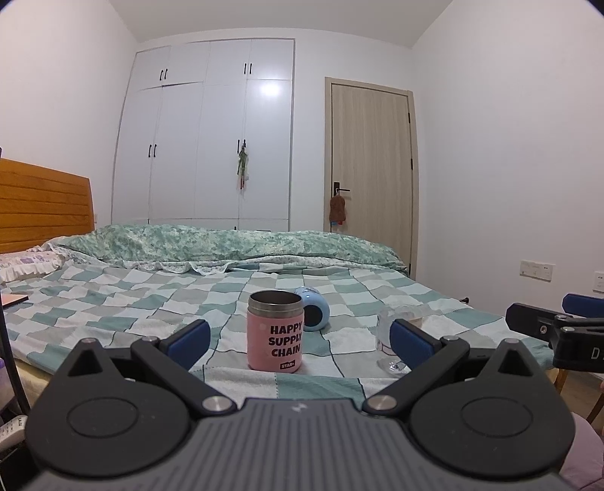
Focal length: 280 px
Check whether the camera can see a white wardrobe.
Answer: Yes
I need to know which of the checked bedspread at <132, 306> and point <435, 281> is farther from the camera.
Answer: point <435, 281>
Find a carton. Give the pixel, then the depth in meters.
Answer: Not visible
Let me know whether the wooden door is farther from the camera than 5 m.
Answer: No
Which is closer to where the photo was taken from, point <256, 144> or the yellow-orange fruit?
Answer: Not in view
